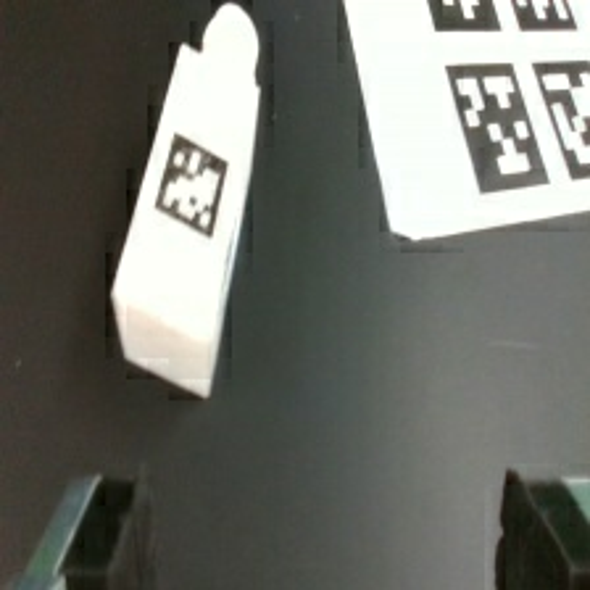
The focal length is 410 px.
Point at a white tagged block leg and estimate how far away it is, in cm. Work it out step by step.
Position in the image: (172, 280)
Endpoints: (144, 188), (243, 205)
Span in the image = sqrt((243 - 144)^2 + (205 - 188)^2) = 100 px
Real span ≈ 3.3 cm
Depth = focal length * real span / span in the image = 410 * 3.3 / 100 = 13.5 cm
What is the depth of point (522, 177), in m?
0.226
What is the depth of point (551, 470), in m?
0.183
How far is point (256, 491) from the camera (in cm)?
15.3
